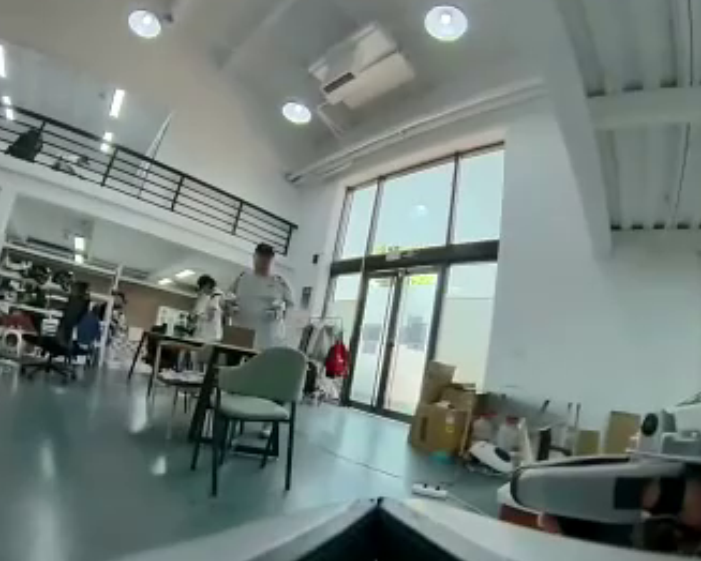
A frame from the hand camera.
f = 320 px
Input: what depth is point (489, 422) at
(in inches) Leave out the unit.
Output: 110.9
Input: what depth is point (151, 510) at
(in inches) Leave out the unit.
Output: 41.3
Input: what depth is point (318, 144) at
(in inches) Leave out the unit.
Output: 288.8
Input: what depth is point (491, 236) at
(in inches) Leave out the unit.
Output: 171.7
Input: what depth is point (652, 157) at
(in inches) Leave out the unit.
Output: 70.0
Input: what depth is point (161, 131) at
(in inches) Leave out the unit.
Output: 218.5
